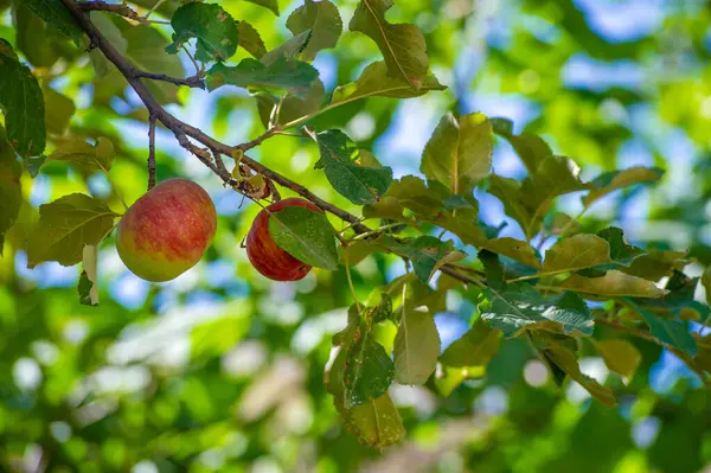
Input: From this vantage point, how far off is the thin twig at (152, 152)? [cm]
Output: 73.8
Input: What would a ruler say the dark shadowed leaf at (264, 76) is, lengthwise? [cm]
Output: 6.3
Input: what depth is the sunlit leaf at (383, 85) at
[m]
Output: 0.765
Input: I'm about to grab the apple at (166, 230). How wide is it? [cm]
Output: 7.0
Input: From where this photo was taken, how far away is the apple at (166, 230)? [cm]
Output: 73.5
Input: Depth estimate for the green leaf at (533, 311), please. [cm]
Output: 72.1
